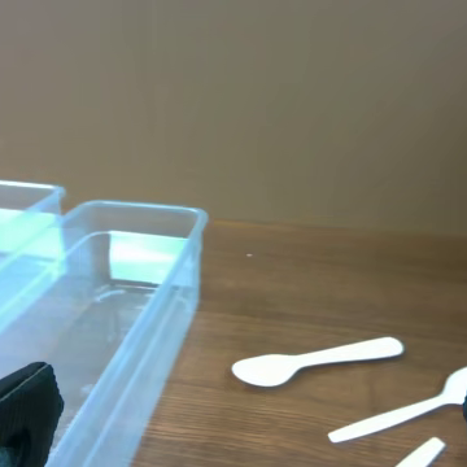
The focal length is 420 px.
Q: By how much should the gripper move forward to bring its tips level with the small white spoon at (x=267, y=370)?
A: 20.2 cm
